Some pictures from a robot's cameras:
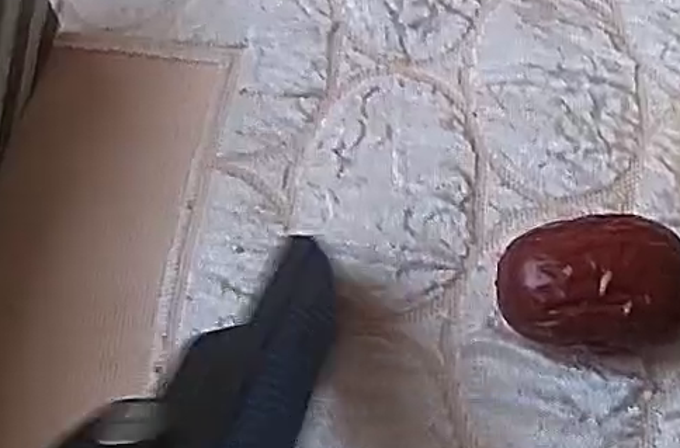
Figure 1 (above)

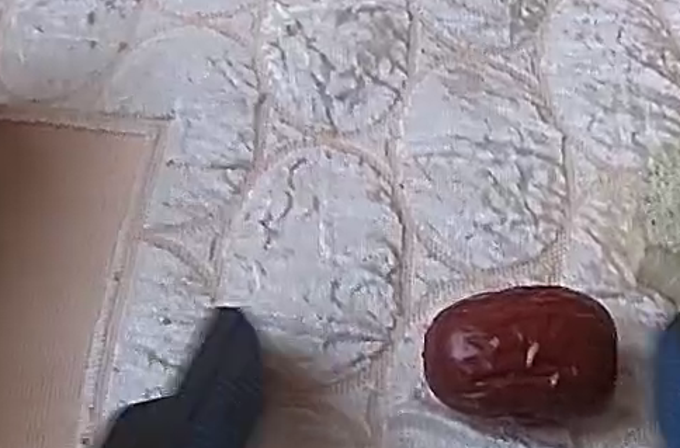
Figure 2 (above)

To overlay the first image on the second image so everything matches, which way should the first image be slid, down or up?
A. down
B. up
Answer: A
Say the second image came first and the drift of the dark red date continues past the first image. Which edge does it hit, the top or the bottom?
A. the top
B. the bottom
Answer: A
